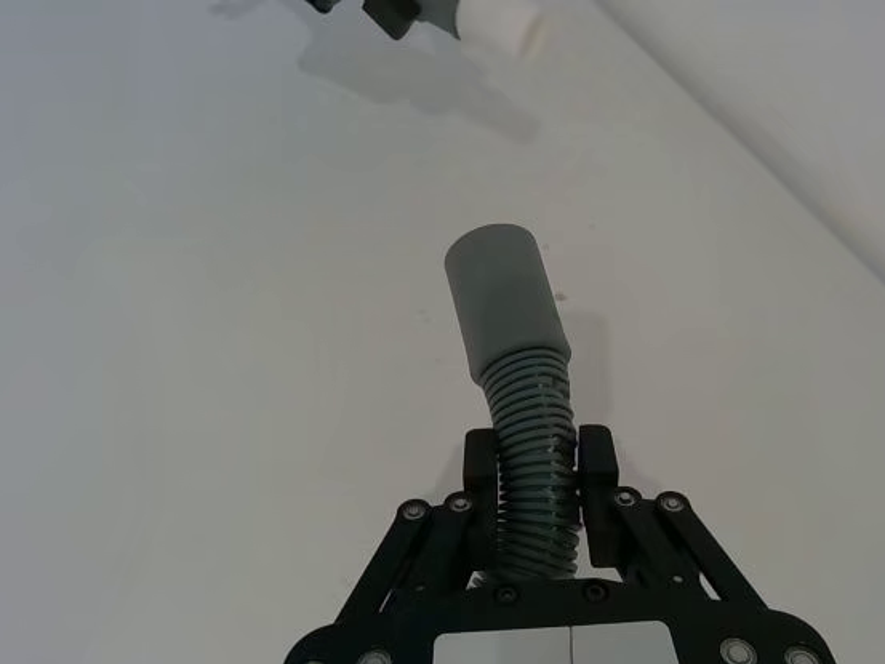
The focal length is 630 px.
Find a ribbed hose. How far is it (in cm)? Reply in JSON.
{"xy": [524, 384], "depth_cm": 16.9}
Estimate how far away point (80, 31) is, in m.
0.317
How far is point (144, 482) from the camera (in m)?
0.226
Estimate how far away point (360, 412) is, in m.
0.244
